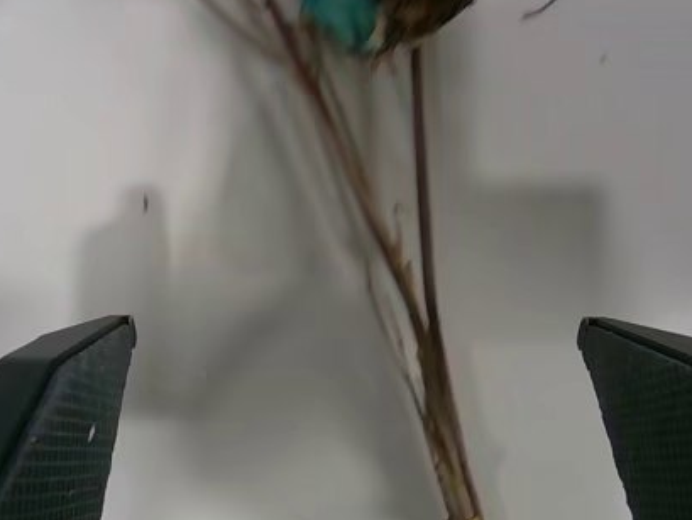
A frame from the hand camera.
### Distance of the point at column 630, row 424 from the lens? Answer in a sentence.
The point at column 630, row 424 sits about 9.3 cm away.

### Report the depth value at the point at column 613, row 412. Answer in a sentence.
The depth is 9.9 cm.

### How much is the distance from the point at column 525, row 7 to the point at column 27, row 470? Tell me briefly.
Estimated: 14.6 cm.

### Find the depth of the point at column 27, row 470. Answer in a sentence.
It's roughly 6.4 cm from the lens.

